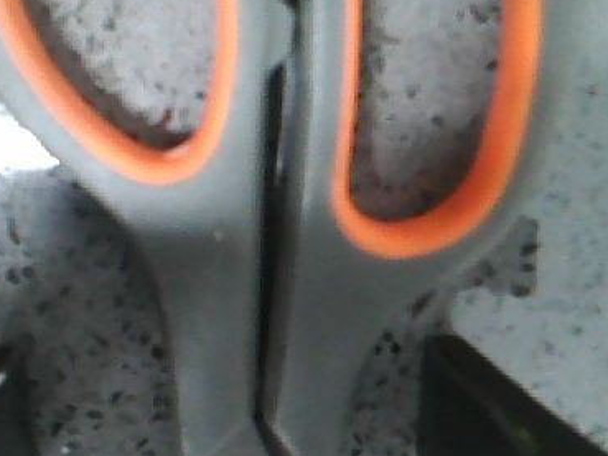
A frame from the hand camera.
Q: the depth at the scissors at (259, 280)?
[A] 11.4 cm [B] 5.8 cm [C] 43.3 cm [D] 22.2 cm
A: A
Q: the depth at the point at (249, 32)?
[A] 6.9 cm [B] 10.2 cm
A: B
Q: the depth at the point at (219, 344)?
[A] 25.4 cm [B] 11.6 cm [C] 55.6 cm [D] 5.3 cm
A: B
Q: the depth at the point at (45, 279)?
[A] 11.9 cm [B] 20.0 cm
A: A
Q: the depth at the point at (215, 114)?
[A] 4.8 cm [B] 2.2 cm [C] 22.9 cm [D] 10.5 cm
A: D
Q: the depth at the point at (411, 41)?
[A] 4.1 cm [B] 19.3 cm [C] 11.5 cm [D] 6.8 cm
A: C
